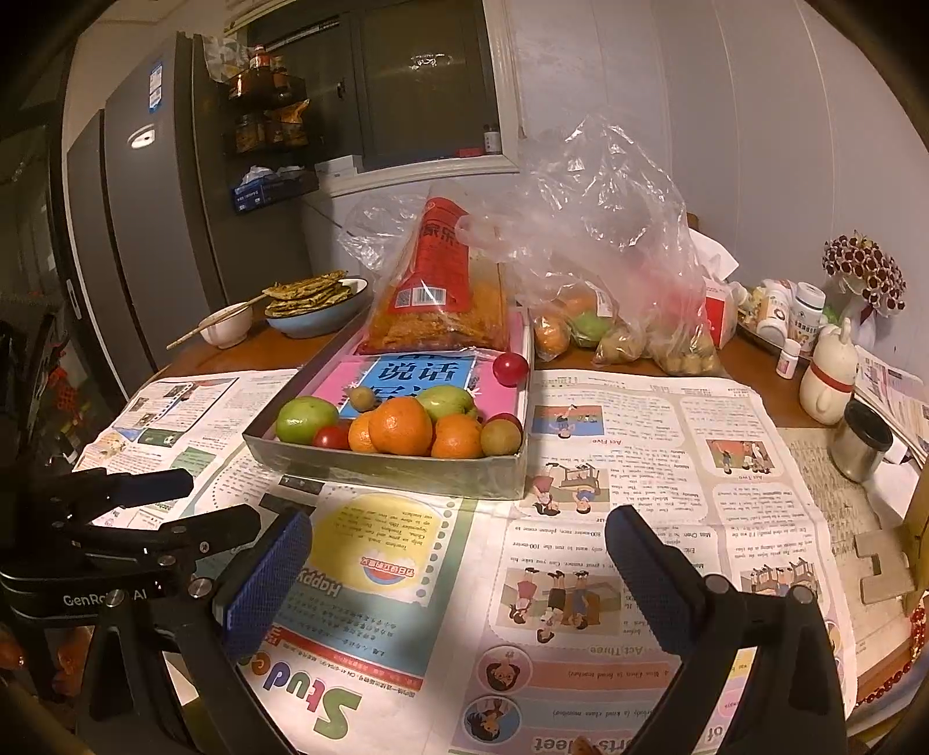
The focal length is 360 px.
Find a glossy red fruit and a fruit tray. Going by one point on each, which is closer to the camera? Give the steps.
Glossy red fruit: pixel (511, 370), depth ≈ 31.7 cm
Fruit tray: pixel (498, 478), depth ≈ 21.8 cm
Comparison: 21.8 < 31.7
Closer: fruit tray
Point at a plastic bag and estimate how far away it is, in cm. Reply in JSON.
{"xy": [443, 297], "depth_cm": 37.2}
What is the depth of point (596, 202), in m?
0.299
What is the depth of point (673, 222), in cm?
25.8
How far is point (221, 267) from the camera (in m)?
0.846
